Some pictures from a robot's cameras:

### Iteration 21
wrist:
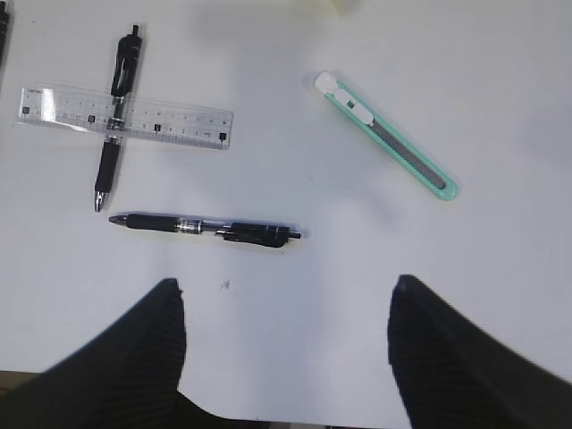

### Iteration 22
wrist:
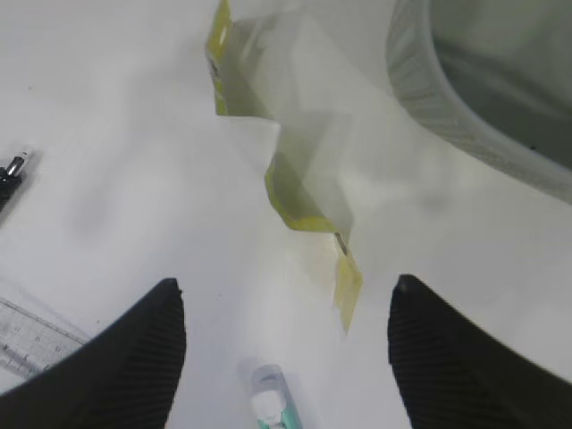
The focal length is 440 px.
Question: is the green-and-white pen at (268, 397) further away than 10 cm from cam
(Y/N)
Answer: Y

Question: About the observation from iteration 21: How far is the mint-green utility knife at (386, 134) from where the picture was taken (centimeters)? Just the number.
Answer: 31.2

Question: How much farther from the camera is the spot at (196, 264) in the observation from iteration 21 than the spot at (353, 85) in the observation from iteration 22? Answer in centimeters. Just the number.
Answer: 13.5

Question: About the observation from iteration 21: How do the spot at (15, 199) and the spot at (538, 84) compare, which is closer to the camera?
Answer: spot at (538, 84)

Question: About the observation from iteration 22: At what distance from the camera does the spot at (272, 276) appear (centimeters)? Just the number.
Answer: 20.7

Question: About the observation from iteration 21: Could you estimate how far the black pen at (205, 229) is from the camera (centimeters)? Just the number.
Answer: 32.6

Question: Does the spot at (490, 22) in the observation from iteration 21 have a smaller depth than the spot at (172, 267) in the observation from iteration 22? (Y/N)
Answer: N

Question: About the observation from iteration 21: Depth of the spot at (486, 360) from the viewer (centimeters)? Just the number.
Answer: 7.8

